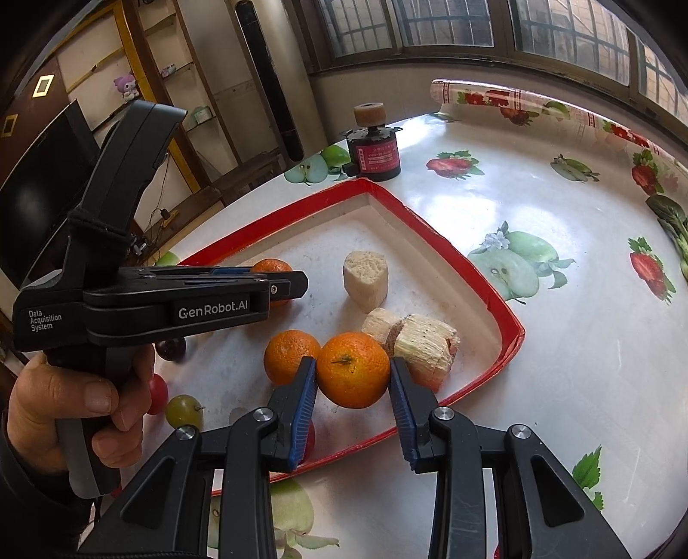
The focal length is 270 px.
How far does pixel (279, 391) lie from the point of view of this shot in cm? roughly 9.4 centimeters
Check whether the distance from the camera to the black cylindrical motor at (375, 148) exceeds 41 centimeters. no
From where the camera stands, is pixel (340, 384) or pixel (487, 93) closer? pixel (340, 384)
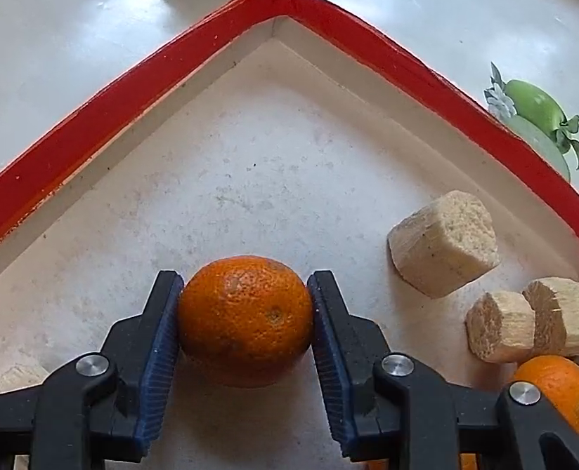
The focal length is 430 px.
How far does the red-rimmed white tray at (98, 126) lie from the point of view of this shot in cm? roughly 12.1 centimeters
Check whether the distance from the camera to pixel (515, 388) exceeds 17 centimeters. no
From where the camera stands, is pixel (516, 69) or the round orange tangerine at (245, 320) closer? the round orange tangerine at (245, 320)
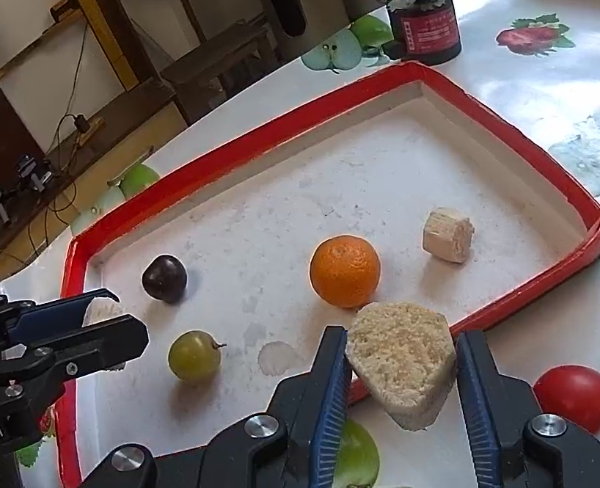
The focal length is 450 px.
How far does the green grape at (194, 357) lie from the point of view of this shot in cm? roughly 21.8 centimeters
Check whether the distance from the camera to the tomato at (573, 394) exceeds 9 centimeters. yes
From where the camera stands, is pixel (397, 239) or the pale wedge-shaped chunk at (400, 369) closer? the pale wedge-shaped chunk at (400, 369)
